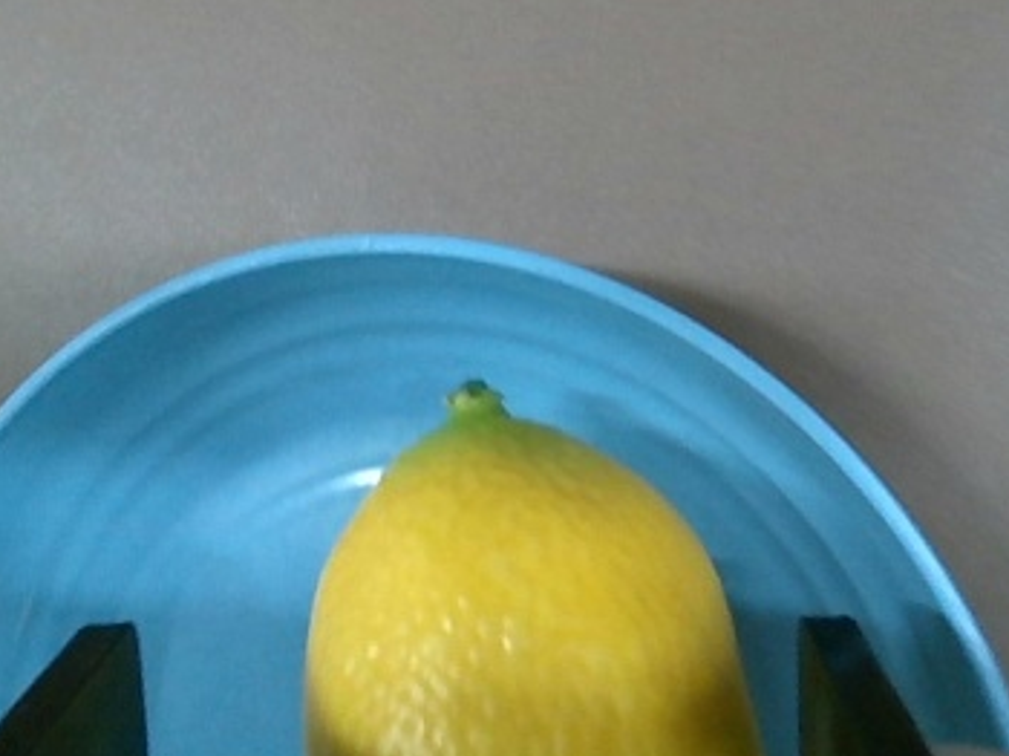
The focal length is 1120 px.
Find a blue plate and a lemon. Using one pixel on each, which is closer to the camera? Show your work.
Blue plate: pixel (171, 480), depth: about 20.1 cm
Lemon: pixel (534, 743), depth: about 12.8 cm
Comparison: 12.8 < 20.1
Closer to the camera: lemon
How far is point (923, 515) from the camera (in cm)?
17.5
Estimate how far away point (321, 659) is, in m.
0.143
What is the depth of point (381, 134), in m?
0.207
